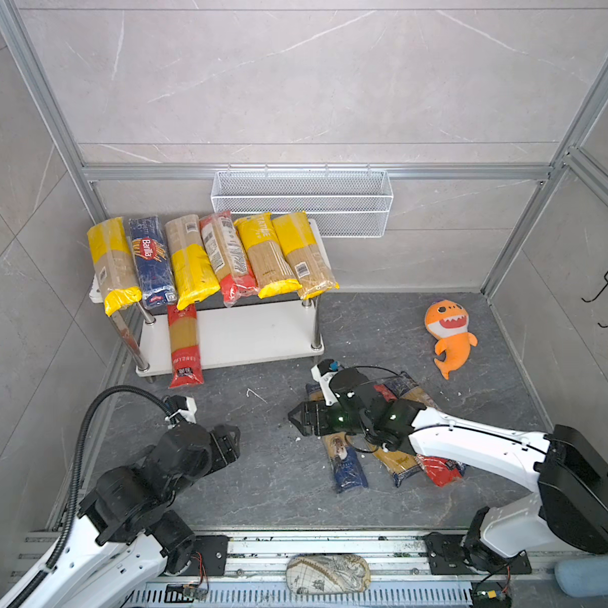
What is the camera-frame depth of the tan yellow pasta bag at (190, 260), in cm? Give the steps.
Real span ≈ 8.5 cm
Edge pixels: (170, 265), (210, 256)
Span in pixels = √((210 − 170)² + (265 − 256)²) = 41 px
Focal length ≈ 370 px
Depth = focal length × real span ÷ span in pixels = 370 × 8.5 ÷ 41 = 76.7 cm
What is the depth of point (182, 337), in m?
0.99
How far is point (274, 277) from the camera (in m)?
0.72
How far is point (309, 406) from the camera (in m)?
0.73
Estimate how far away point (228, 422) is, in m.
0.94
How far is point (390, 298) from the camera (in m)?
1.22
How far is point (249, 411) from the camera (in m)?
0.96
